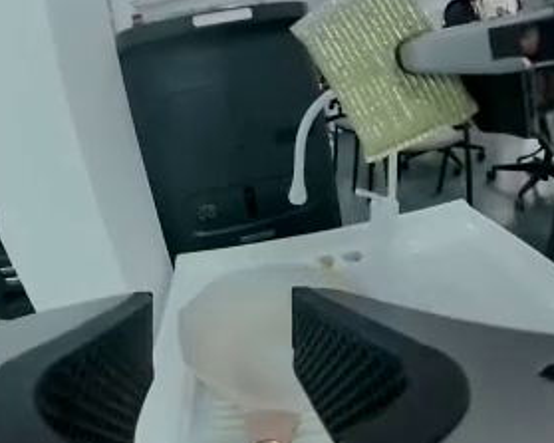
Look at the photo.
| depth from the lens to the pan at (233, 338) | 0.525 metres. |
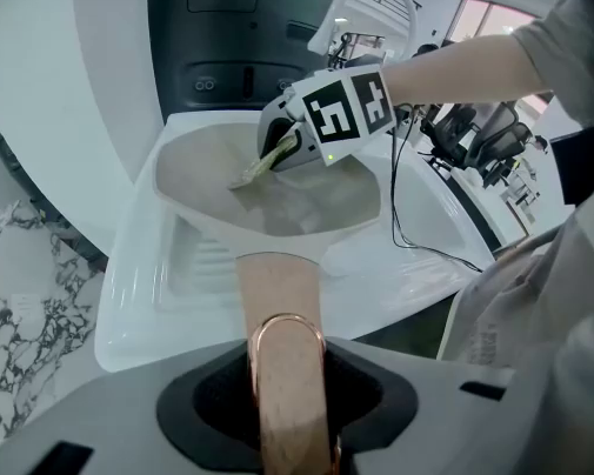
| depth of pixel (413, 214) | 0.394 metres. |
